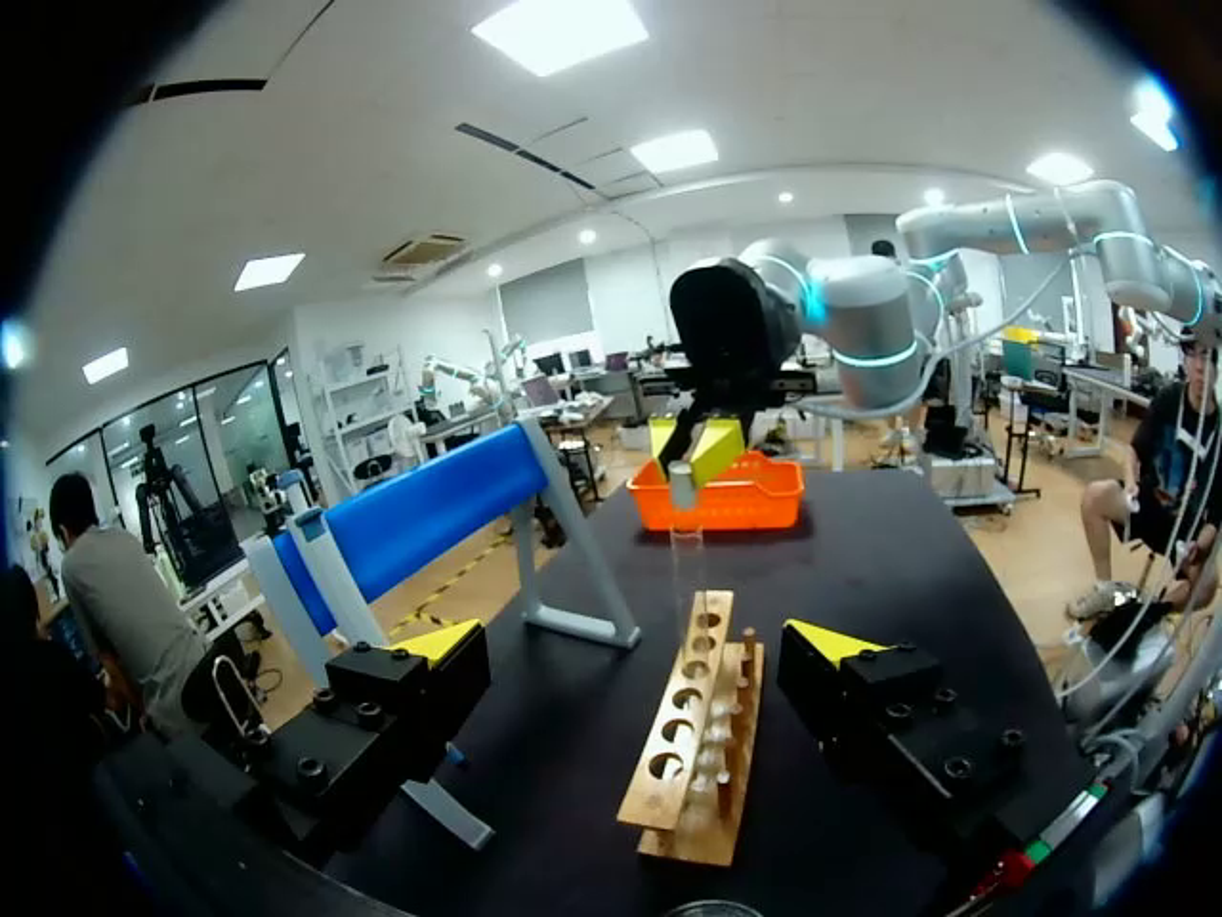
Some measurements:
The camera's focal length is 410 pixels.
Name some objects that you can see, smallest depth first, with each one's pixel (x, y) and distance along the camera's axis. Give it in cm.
1. blue and grey stand: [321, 575]; 18.3 cm
2. wooden test tube rack: [655, 797]; 18.7 cm
3. orange plastic basket: [757, 491]; 61.1 cm

